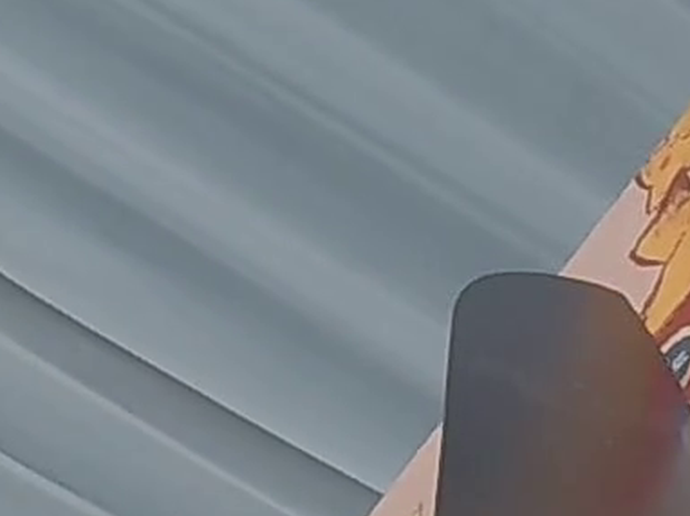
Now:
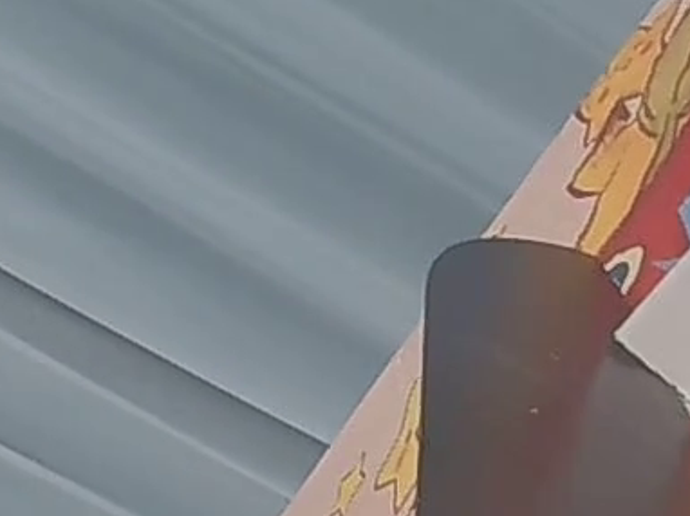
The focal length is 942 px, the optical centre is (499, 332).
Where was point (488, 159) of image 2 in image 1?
[537, 211]
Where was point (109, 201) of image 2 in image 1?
[159, 242]
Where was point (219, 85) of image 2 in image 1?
[271, 132]
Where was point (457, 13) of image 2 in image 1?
[508, 65]
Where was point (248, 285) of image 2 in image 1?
[295, 329]
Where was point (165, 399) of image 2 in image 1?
[209, 439]
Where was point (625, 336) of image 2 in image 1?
out of view
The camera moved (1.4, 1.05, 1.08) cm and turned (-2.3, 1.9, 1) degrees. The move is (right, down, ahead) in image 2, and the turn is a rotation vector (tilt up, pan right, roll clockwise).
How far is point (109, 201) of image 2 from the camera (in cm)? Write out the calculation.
In image 1: (159, 242)
Lens distortion: too large to triangulate
Depth ≈ 96.9 cm
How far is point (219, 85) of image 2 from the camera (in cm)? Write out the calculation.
In image 1: (271, 132)
Lens distortion: too large to triangulate
Depth ≈ 93.2 cm
